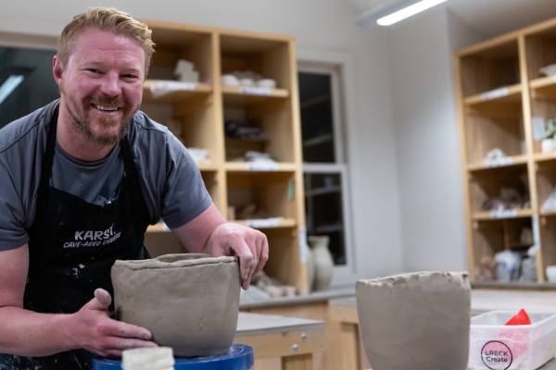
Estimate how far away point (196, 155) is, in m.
4.027
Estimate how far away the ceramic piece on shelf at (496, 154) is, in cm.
453.1
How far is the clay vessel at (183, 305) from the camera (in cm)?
118.6
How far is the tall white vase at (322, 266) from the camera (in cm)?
453.1
